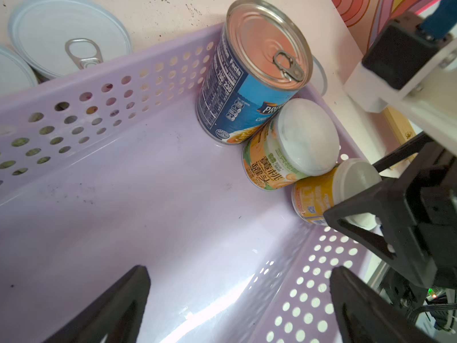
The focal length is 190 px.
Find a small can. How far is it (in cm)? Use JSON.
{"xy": [261, 62], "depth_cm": 15.3}
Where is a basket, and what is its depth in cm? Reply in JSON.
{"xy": [101, 185], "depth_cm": 17.6}
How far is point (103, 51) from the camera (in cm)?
15.4
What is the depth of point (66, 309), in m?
0.146
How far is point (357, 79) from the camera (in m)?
0.144
